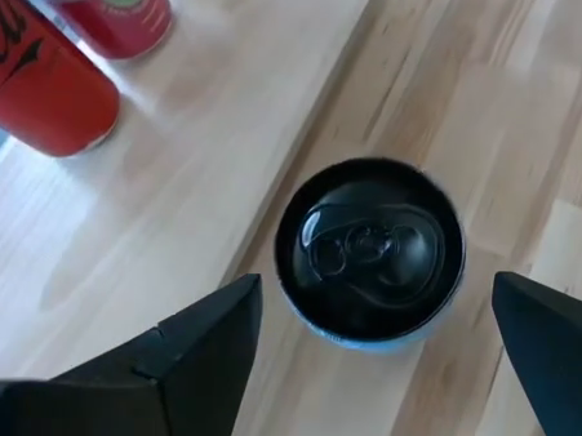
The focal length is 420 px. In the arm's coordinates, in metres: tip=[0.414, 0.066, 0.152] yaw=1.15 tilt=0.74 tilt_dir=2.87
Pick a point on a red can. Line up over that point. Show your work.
Red can: at (9, 67)
Where the gripper would land: (383, 298)
Error right in the picture ≈ -0.183 m
Error up in the picture ≈ 0.125 m
Picture right, in the arm's axes = (cos(yaw), sin(yaw)) = (cos(1.15), sin(1.15)) = (0.408, 0.913)
Picture up, in the arm's axes = (-sin(yaw), cos(yaw)) = (-0.913, 0.408)
Move = error right × picture right + error up × picture up = -0.183 × (0.408, 0.913) + 0.125 × (-0.913, 0.408) = (-0.189, -0.116) m
Target = tip + move = (0.414, 0.066) + (-0.189, -0.116) = (0.225, -0.050) m
Length of the move = √((-0.189)² + (-0.116)²) = 0.222 m
Lined up before the move (within 0.02 m)? 0.222 ≥ 0.02, so no
